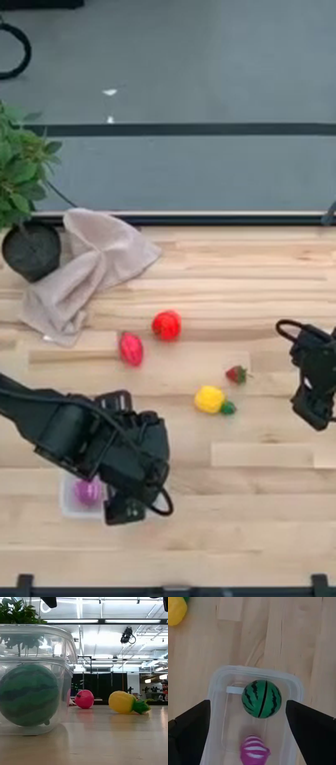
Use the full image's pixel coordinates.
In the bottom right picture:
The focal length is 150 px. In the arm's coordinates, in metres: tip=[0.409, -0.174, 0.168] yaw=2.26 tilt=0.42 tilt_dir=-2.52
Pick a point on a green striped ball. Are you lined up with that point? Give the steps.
Green striped ball: at (260, 698)
Spot straight below the gripper: (238, 699)
Error right in the picture ≈ 0.029 m
Error up in the picture ≈ 0.003 m
Picture right, in the arm's axes = (cos(yaw), sin(yaw)) = (cos(2.26), sin(2.26)) = (-0.636, 0.772)
Picture up, in the arm's axes = (-sin(yaw), cos(yaw)) = (-0.772, -0.636)
Move = error right · picture right + error up · picture up = 0.029 · (-0.636, 0.772) + 0.003 · (-0.772, -0.636) = (-0.021, 0.020) m
New position = tip + move = (0.409, -0.174) + (-0.021, 0.020) = (0.388, -0.154) m
Length of the move = √((-0.021)² + 0.020²) = 0.029 m
Lined up (within 0.02 m)? 0.029 ≥ 0.02, so no
